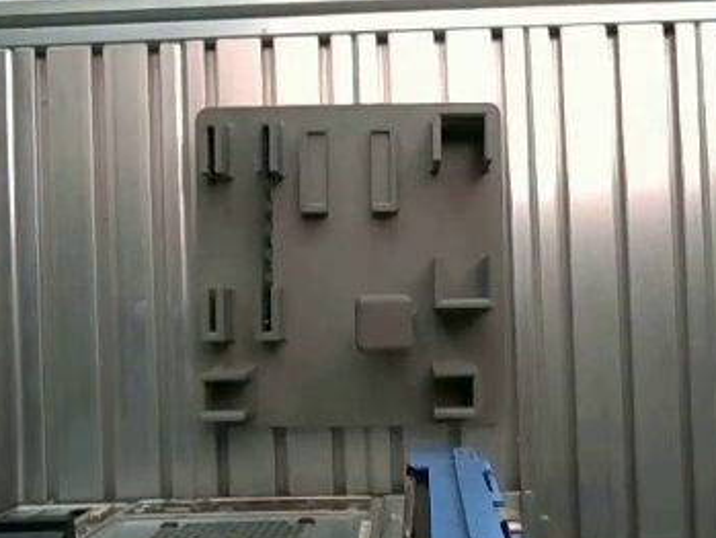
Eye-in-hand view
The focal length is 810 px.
[request] distance camera point (345, 103)
In centimeters, please. Just the number.
[reply] 56.5
[request] please estimate depth for the fixture plate at pixel (358, 267)
In centimeters, please. Just the number.
[reply] 54.8
[request] Not the pixel distance, the real one: how far is point (682, 87) from the fixture plate at pixel (358, 267) (centimeters)? Just the number.
[reply] 25.5
[request] Quick one: depth of point (655, 526) (centimeters)? Just the number.
[reply] 53.1
[request] I'd like the distance from the camera to point (682, 87). In centimeters, please. Just the number.
[reply] 54.9
[request] How far back from the lens is point (559, 231) (centimeters)? Just the number.
[reply] 55.1
[request] What's the distance to point (83, 56) from the camera position (centimeters)? Just the number.
[reply] 58.2
[request] How much distance lies between point (83, 56) and point (559, 231), point to point (centimeters)? Just the number.
[reply] 35.0
